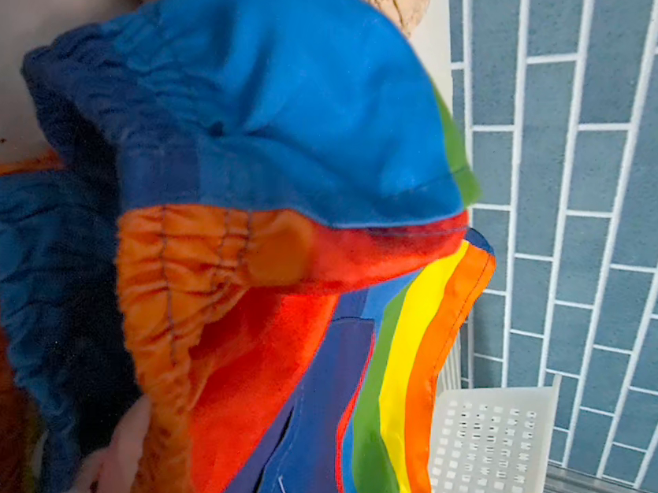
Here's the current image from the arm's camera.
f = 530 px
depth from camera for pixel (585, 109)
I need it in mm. Roughly 544mm from the viewpoint.
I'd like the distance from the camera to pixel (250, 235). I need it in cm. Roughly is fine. Around 7cm.
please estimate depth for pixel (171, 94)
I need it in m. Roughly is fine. Looks like 0.08m.
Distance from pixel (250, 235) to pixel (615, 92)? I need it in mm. Somewhere around 522mm.
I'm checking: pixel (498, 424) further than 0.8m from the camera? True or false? False.
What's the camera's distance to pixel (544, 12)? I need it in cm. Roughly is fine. 49cm.
